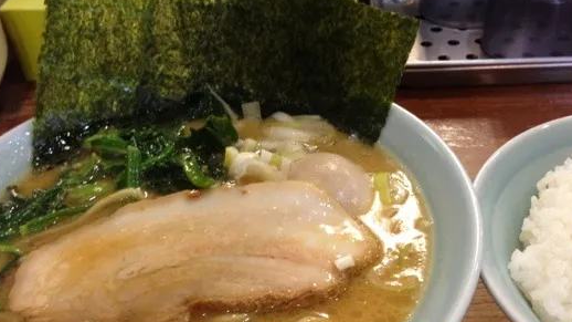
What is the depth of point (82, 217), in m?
0.282
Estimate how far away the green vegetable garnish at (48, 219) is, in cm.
27.7
